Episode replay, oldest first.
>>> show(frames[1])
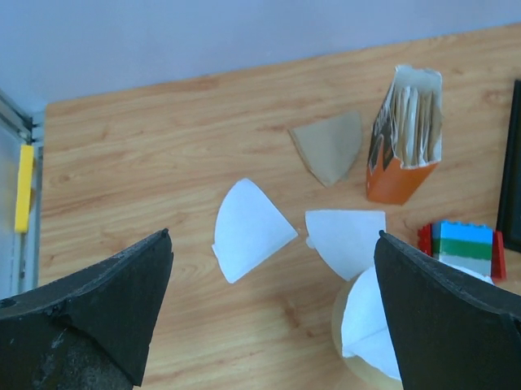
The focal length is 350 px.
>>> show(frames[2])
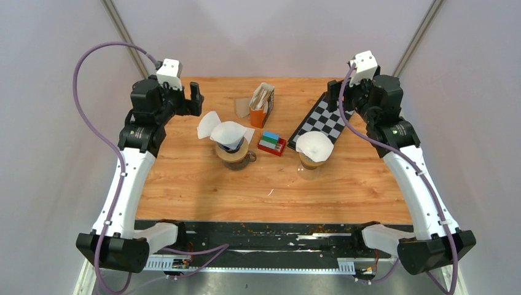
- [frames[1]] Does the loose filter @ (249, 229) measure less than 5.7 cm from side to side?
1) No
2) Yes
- 1) No
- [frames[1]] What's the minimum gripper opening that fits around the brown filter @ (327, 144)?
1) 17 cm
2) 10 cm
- 2) 10 cm
